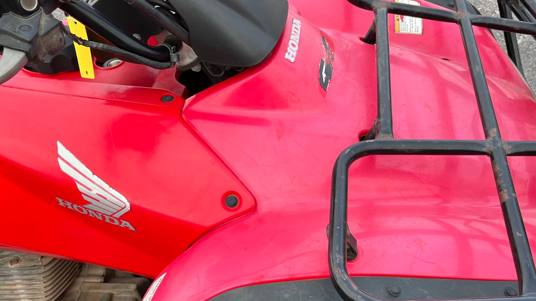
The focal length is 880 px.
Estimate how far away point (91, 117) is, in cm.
110.8
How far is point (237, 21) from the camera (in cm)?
108.4
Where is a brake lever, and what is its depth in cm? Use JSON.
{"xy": [12, 61], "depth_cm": 93.1}
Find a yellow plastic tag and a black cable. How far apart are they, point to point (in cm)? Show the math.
Yellow plastic tag: at (82, 50), depth ≈ 104.4 cm
Black cable: at (116, 51), depth ≈ 105.4 cm
Difference in the image plane ≈ 3.9 cm
Depth difference = 105.4 - 104.4 = 1.0 cm
Straight-line distance = √(difference in the image plane² + depth difference²) = √(3.9² + 1.0²) = 4.0 cm
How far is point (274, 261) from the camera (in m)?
1.016
